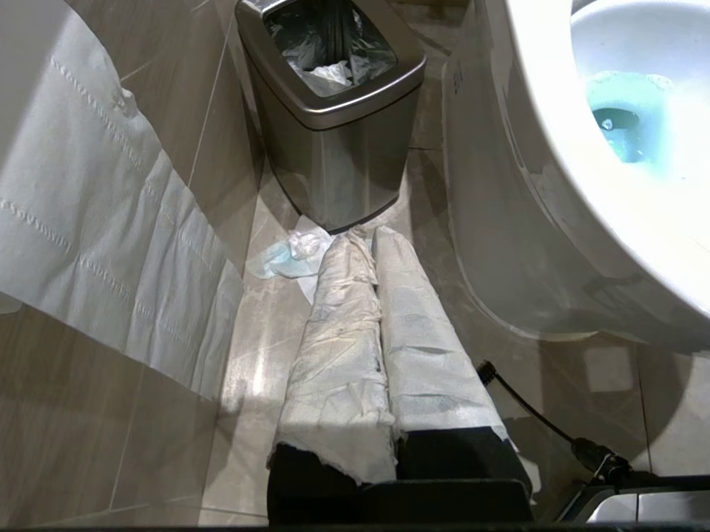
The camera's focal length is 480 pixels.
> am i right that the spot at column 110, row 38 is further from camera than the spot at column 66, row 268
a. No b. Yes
b. Yes
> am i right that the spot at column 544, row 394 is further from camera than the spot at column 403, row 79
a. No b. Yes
b. Yes
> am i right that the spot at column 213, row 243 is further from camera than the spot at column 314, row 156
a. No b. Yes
a. No
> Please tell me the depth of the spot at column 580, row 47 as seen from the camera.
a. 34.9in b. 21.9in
b. 21.9in
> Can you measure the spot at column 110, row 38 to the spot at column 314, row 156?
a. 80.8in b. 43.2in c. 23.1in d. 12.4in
d. 12.4in
